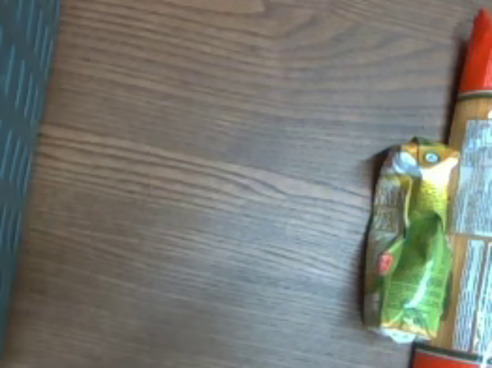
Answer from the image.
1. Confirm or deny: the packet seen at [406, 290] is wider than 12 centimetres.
No
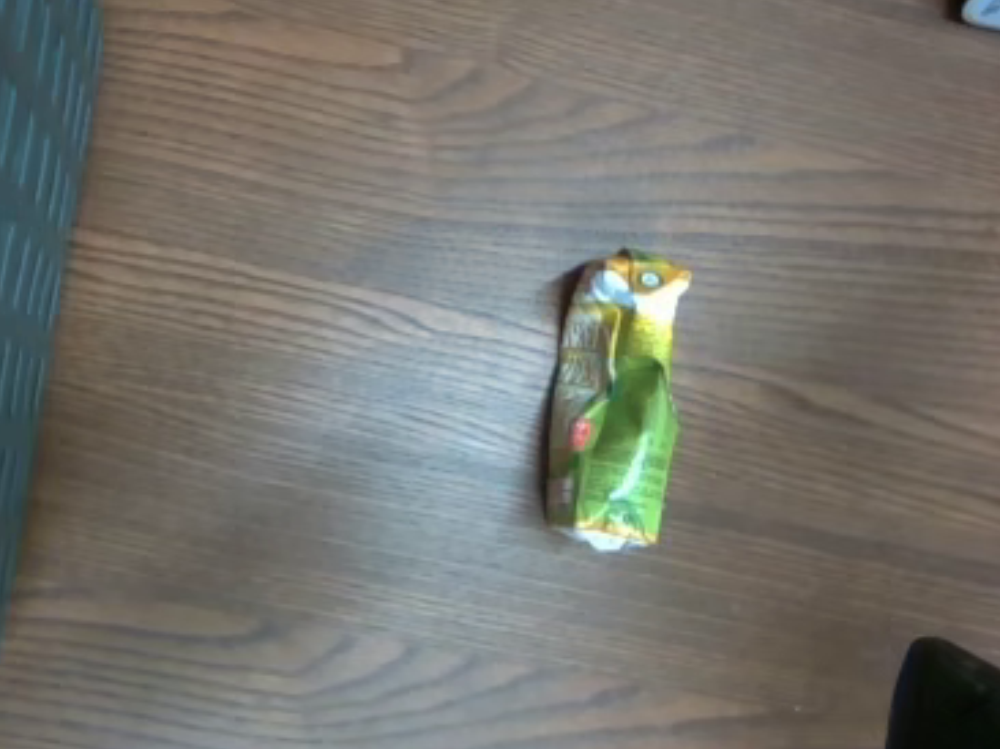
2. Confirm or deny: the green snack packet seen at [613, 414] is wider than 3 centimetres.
Yes
